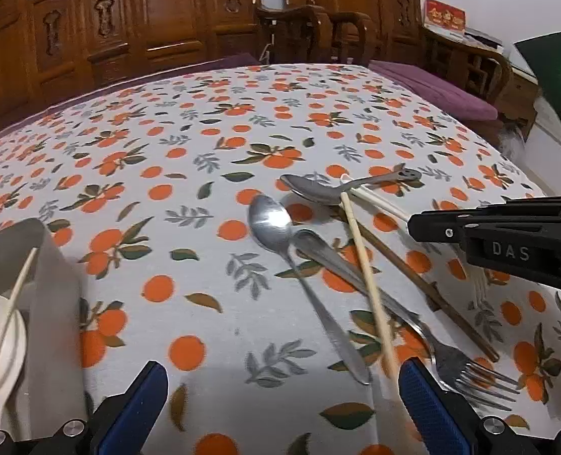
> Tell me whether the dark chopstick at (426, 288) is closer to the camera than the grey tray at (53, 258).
no
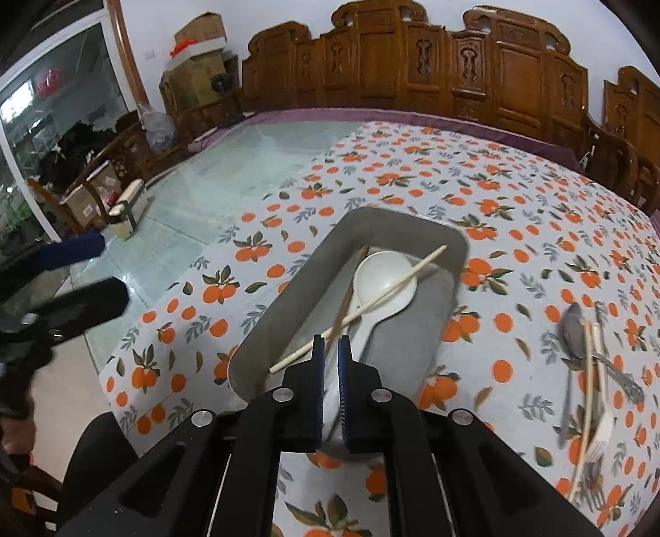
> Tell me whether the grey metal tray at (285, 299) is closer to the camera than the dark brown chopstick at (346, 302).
yes
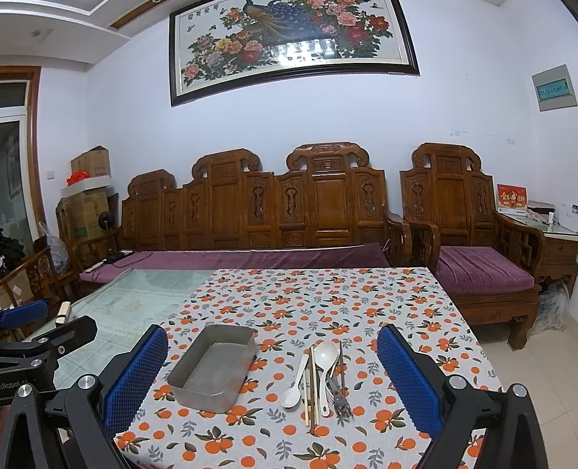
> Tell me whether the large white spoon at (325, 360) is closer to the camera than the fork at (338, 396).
no
